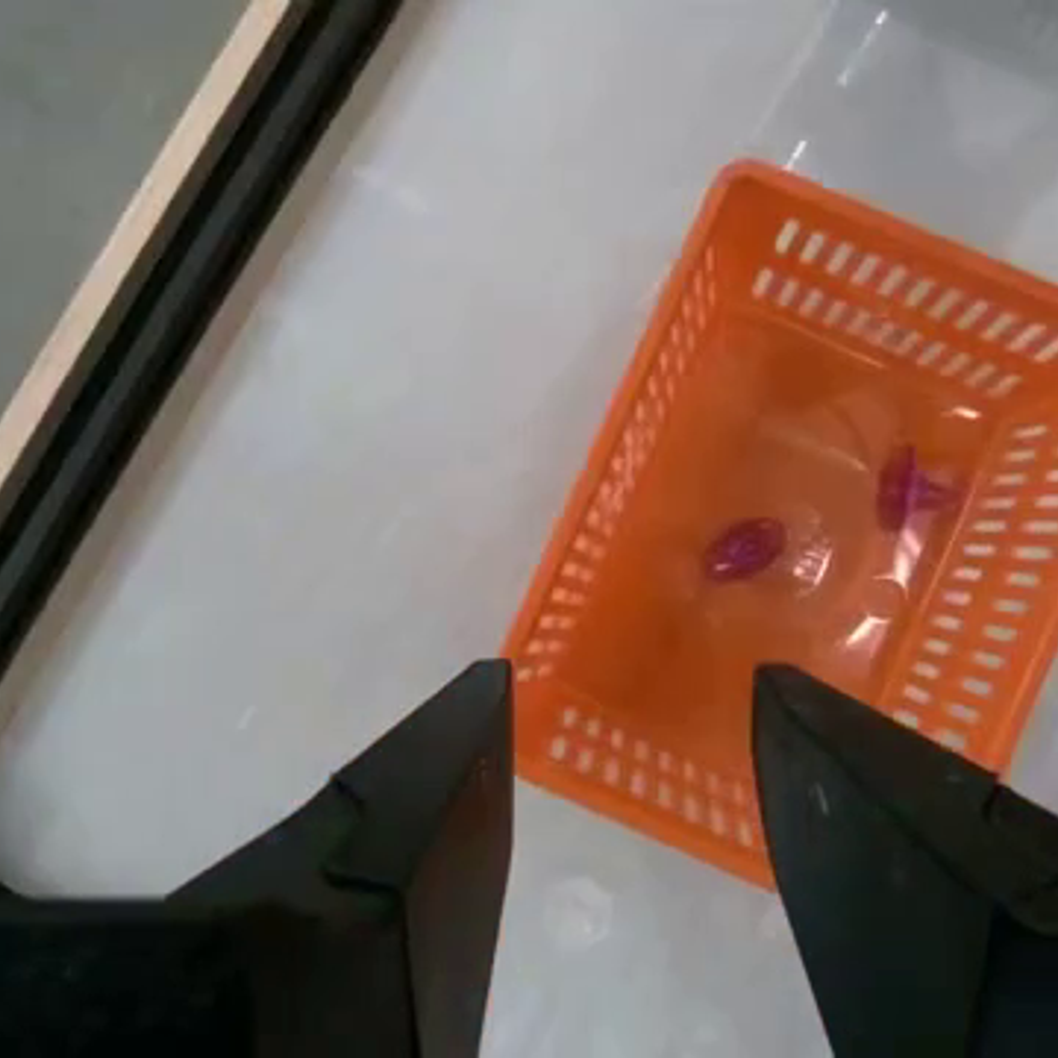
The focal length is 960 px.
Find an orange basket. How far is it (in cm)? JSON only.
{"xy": [865, 371], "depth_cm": 27.0}
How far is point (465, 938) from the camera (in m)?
0.077
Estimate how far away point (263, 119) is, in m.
0.278
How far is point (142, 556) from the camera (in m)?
0.286
